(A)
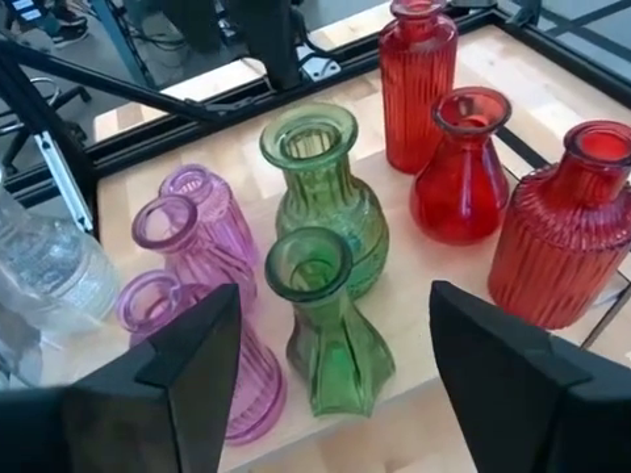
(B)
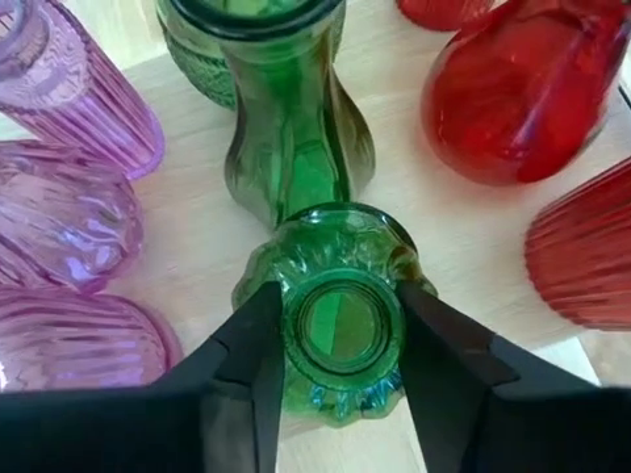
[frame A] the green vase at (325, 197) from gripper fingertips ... 0.13 m.
